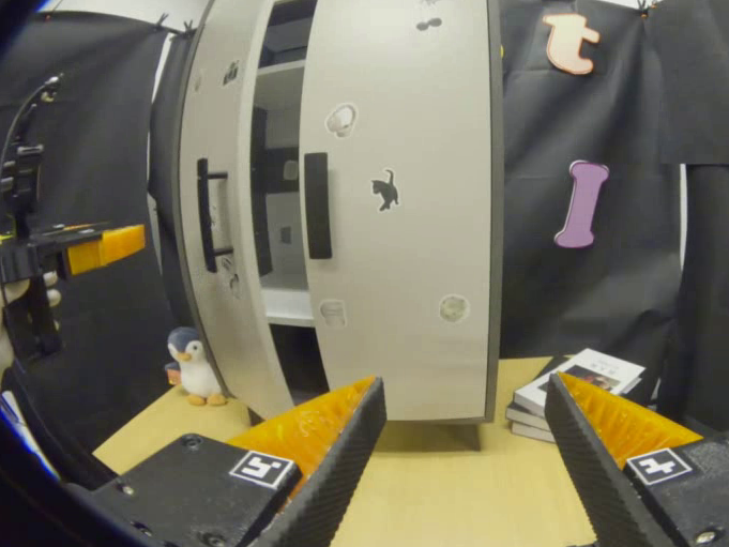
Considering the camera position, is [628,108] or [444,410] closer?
[444,410]

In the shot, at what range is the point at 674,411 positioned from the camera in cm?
68.0

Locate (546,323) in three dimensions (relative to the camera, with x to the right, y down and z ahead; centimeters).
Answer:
(55.7, 19.0, 95.4)

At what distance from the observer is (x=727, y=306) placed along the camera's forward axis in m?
0.492

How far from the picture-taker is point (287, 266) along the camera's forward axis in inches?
31.79

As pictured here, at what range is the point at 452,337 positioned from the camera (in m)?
0.461

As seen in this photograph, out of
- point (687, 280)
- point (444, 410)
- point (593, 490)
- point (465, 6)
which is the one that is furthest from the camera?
point (687, 280)

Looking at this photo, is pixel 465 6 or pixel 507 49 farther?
pixel 507 49

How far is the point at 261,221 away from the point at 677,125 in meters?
1.160

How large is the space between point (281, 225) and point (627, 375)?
861mm

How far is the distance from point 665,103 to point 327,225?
3.433ft

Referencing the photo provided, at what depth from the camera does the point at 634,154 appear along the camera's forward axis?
2.344ft

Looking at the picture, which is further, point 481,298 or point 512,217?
point 512,217

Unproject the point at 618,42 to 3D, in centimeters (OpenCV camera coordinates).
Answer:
(72.3, -82.6, 60.0)

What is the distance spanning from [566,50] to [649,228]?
0.685 meters

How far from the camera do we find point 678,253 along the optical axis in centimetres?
73.9

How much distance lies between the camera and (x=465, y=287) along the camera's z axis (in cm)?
43.6

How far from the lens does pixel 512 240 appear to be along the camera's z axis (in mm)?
902

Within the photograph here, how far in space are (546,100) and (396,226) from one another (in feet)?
2.444

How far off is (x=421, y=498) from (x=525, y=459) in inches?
8.81

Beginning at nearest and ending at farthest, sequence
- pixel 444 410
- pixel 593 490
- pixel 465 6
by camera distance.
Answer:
pixel 593 490
pixel 465 6
pixel 444 410

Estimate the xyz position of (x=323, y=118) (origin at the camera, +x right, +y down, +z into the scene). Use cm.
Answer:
(-6.2, -21.5, 38.9)

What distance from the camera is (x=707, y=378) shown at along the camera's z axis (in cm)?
55.1
